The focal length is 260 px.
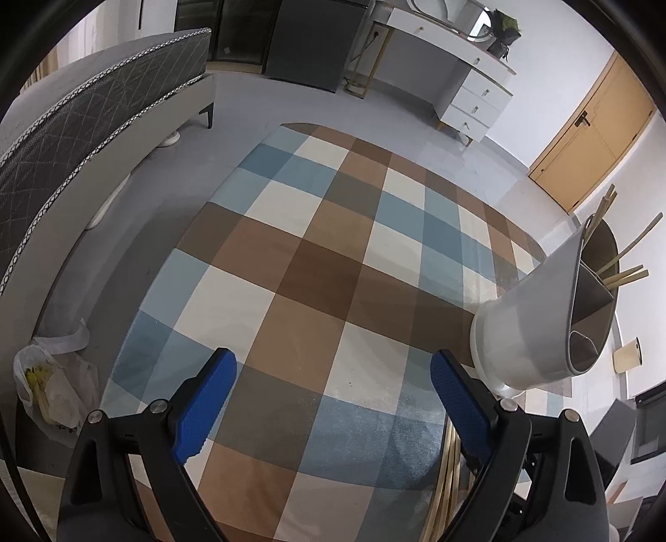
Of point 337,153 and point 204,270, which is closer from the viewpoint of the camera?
point 204,270

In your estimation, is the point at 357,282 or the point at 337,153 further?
the point at 337,153

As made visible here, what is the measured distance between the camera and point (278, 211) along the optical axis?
0.25 m

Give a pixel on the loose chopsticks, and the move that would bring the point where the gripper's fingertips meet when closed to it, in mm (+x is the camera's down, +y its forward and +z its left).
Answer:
(448,480), offset (133, 25, -100)

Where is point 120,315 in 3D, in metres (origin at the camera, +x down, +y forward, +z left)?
(0.071, 0.437, 0.485)

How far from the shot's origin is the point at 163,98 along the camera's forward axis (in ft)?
1.53

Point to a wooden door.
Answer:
[591, 138]

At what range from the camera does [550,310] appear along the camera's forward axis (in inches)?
5.43

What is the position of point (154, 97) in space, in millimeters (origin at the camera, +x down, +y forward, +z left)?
(-515, 435, 490)

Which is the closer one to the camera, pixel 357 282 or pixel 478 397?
pixel 478 397

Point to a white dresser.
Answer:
[466,84]

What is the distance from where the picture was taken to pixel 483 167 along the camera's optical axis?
1382 mm

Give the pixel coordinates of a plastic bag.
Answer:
[46,388]

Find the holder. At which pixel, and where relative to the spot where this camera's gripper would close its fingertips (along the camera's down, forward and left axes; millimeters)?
[533, 325], offset (-2, 23, -158)

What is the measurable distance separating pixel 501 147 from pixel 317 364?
97.70 inches

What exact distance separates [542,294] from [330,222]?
20.9 centimetres

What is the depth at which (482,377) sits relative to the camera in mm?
208

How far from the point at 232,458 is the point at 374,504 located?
0.11 m

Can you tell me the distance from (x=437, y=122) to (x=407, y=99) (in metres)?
0.33

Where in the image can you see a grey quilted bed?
(83,125)

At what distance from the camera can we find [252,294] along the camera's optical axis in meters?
0.20

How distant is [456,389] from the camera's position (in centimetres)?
8.3

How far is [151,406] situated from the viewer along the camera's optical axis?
0.06m
